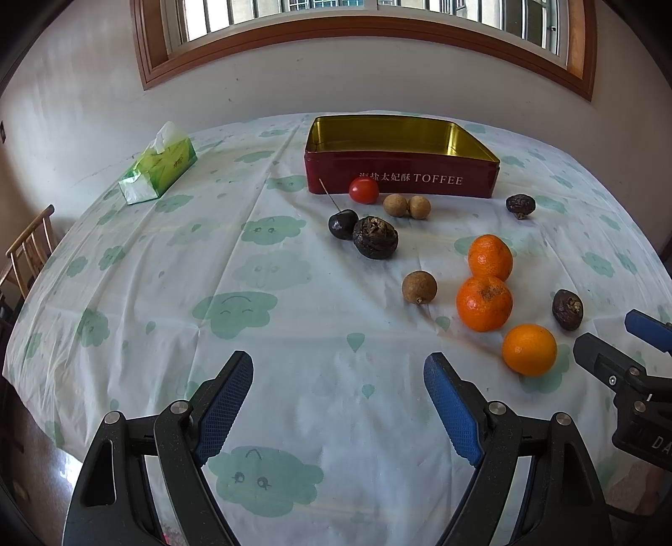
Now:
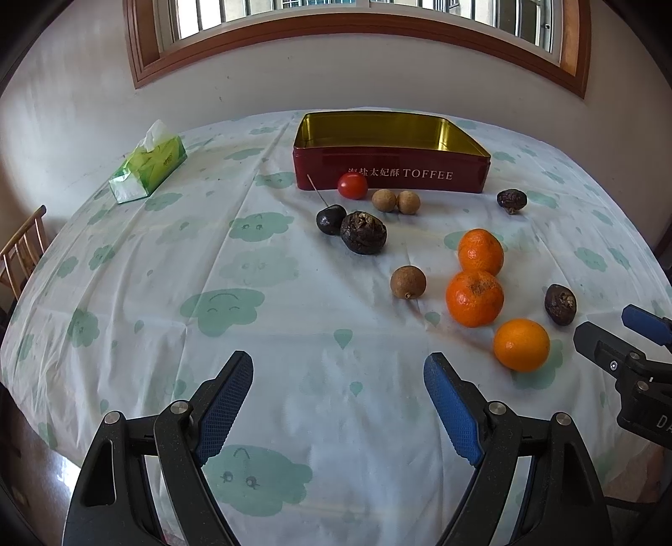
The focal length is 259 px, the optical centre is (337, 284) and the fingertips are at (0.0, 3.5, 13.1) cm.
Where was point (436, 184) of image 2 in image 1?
[446, 189]
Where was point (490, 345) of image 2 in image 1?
[499, 349]
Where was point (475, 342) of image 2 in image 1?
[484, 346]
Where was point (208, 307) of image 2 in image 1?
[221, 309]
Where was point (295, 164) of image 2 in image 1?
[307, 168]
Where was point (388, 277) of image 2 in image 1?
[400, 281]
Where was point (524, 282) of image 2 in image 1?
[533, 287]
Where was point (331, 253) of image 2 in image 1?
[344, 257]
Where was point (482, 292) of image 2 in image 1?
[492, 297]
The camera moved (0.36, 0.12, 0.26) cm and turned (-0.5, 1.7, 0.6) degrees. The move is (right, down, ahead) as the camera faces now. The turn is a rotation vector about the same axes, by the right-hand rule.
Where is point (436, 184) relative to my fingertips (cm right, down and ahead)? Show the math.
In image 1: (446, 189)
Lens distortion: too large to triangulate
Depth by eye ≈ 26.8 cm
Right of the camera ≈ 11.4 cm
Down from the camera ≈ -11.6 cm
Offset = (right, down, depth) - fingertips = (11.4, -11.6, 26.8) - (0.0, 3.5, 13.1) = (11.4, -15.1, 13.7) cm
Between the fingers? no
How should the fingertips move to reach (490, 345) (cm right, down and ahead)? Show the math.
In image 1: (499, 349)
Lens distortion: too large to triangulate
Depth by eye ≈ 15.4 cm
Right of the camera ≈ 10.7 cm
Down from the camera ≈ 4.3 cm
Offset = (right, down, depth) - fingertips = (10.7, 4.3, 15.4) - (0.0, 3.5, 13.1) = (10.7, 0.8, 2.3) cm
Between the fingers? no
